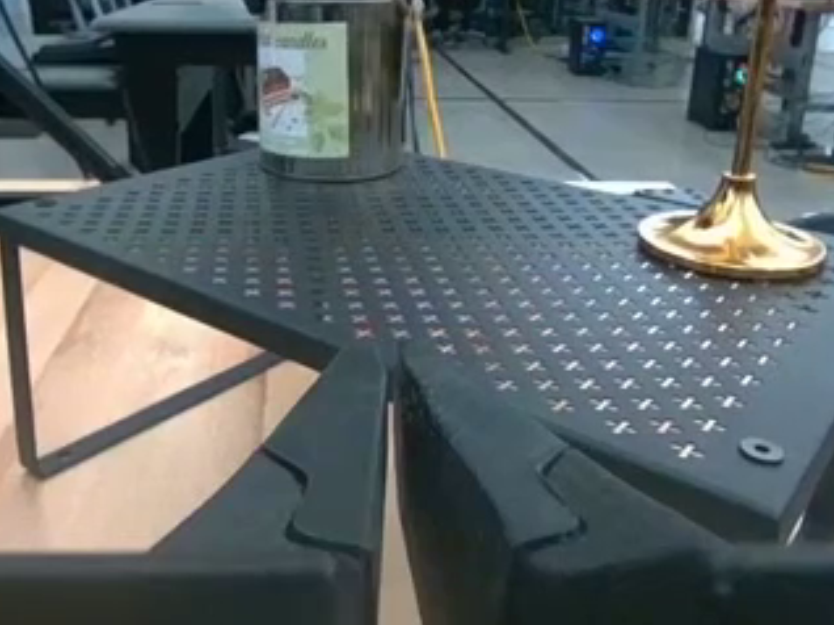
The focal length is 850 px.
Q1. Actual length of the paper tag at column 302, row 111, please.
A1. 6.1 cm

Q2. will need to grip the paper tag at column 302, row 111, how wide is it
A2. 4.2 cm

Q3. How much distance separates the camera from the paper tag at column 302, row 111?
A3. 40.0 cm

